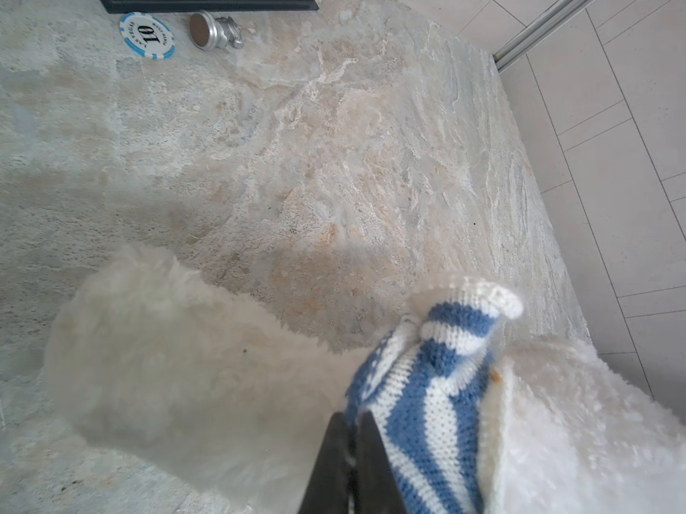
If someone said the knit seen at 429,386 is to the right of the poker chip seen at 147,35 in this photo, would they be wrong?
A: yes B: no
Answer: B
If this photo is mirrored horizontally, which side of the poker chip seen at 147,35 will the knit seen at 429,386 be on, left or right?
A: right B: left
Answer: B
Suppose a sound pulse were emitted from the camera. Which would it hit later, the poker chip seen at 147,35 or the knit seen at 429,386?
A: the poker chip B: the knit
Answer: A
